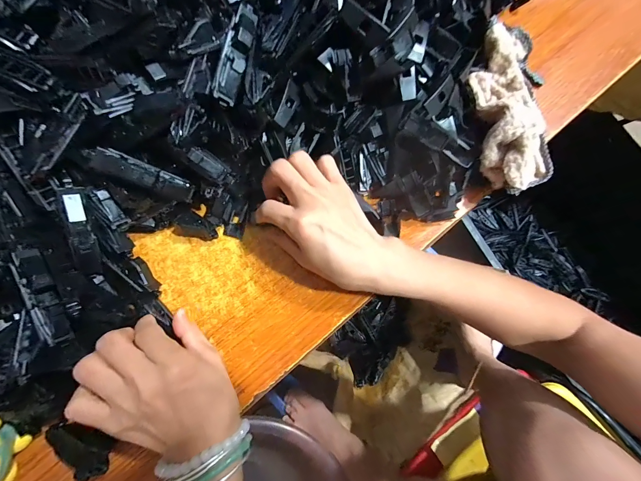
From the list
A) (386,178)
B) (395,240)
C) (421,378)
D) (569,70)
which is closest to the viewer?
(395,240)

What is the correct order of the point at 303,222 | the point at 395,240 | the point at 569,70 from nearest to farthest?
1. the point at 303,222
2. the point at 395,240
3. the point at 569,70

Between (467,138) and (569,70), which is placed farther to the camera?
(569,70)

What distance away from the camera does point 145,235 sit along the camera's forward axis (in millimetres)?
288

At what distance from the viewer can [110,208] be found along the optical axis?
0.803 ft

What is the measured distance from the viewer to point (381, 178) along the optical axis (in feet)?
0.920

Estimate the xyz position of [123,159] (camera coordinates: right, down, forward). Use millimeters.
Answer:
(-150, -62, 225)

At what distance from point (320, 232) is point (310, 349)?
11.7cm

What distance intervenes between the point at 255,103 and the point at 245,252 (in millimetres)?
134

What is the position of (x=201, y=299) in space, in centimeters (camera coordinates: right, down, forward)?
(-11.2, 5.5, 27.7)

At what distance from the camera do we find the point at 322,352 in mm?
670

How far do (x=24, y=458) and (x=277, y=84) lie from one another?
383 millimetres

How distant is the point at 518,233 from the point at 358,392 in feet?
1.950

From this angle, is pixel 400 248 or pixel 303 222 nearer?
pixel 303 222

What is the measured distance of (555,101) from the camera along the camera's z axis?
0.314 meters

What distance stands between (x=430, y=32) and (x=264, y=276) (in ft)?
0.846

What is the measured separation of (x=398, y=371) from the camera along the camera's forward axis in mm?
620

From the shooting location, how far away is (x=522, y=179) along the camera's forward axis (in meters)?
0.257

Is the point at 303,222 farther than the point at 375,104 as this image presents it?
No

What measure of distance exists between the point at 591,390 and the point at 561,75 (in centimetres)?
31.4

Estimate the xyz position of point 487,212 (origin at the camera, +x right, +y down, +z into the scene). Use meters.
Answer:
(0.460, -0.077, 0.815)

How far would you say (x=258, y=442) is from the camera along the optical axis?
1.882 feet

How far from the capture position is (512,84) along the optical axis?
0.297m
